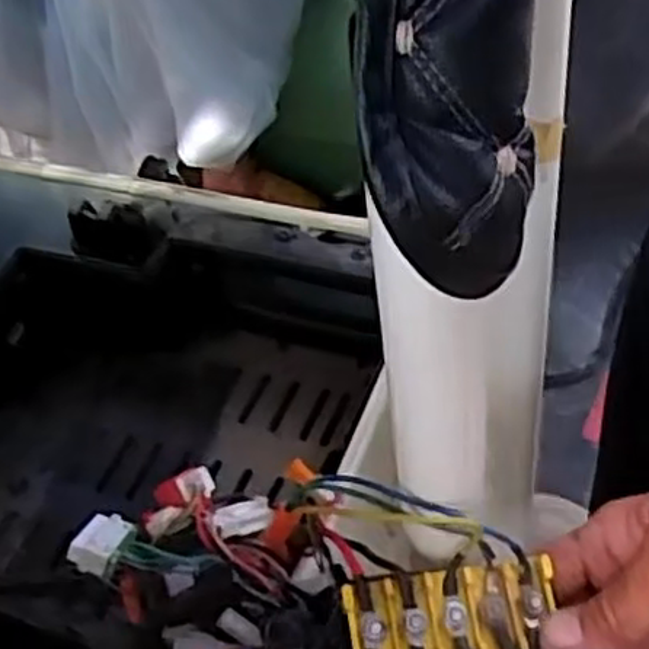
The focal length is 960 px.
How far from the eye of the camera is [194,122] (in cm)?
69.8

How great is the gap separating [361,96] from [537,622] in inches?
9.27

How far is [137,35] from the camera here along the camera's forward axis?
2.225ft

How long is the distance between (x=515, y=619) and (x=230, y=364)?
285 millimetres

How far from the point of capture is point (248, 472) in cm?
55.5

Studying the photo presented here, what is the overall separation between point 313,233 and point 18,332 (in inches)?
7.67

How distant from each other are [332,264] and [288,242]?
0.029 meters

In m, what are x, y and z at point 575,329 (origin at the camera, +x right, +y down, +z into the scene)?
(0.221, 0.004, 0.837)

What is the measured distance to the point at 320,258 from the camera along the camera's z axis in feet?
1.837

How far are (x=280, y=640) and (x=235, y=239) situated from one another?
0.845 feet

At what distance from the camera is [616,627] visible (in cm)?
34.8

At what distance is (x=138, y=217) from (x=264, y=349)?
0.397ft

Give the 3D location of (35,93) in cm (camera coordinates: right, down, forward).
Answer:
(-23.6, -18.9, 80.5)

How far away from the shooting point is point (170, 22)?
2.150ft

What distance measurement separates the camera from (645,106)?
0.665 m

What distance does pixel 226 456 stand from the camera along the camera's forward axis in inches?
22.05

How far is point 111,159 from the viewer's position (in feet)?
2.559

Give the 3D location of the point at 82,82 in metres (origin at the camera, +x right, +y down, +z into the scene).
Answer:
(-0.181, -0.182, 0.735)
